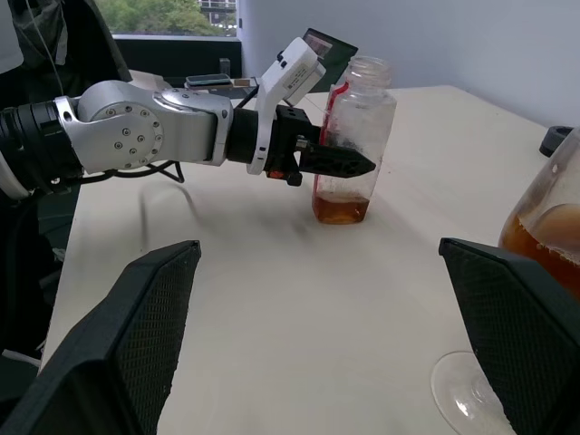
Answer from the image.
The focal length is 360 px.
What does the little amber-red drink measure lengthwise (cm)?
5.5 centimetres
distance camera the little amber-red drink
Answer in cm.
37.2 centimetres
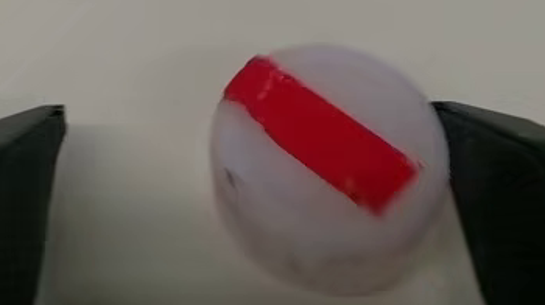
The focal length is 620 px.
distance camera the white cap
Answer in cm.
8.4 centimetres
